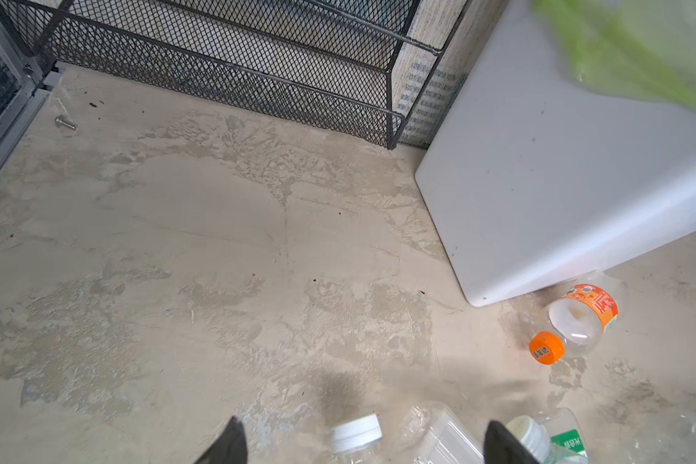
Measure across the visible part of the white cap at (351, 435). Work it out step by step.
Actual size ≈ 3.8 cm
Opposite edges: (331, 442), (379, 426)
Size in pixels = √((379 - 331)² + (442 - 426)²) = 51 px
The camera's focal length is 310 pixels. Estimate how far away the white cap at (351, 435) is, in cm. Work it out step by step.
Depth = focal length × actual size / size in pixels = 310 × 3.8 / 51 = 23.1 cm
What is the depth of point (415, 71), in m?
0.41
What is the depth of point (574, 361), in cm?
38.5
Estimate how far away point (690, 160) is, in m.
0.18
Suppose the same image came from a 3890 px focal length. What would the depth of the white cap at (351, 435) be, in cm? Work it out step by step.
Depth = focal length × actual size / size in pixels = 3890 × 3.8 / 51 = 289.8 cm
